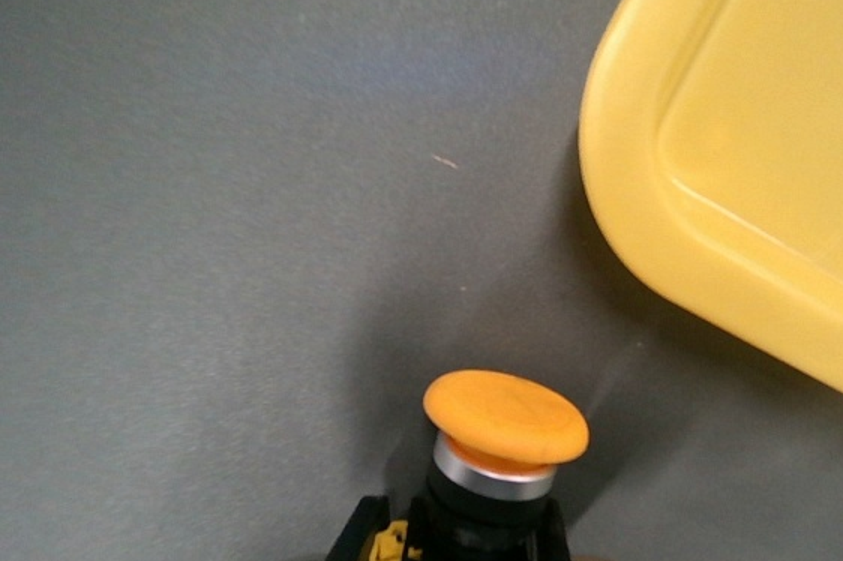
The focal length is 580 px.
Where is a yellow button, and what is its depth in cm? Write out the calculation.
Position in the image: (504, 417)
Edges: (425, 404), (587, 431)
Apparent size = √((587 - 425)² + (431 - 404)²) = 164 px
True size ≈ 3.7 cm
Depth = focal length × true size / apparent size = 580 × 3.7 / 164 = 13.1 cm
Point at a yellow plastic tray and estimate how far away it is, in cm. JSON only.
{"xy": [771, 117], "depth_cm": 13.9}
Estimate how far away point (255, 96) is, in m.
0.132
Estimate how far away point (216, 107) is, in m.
0.132
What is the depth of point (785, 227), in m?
0.146
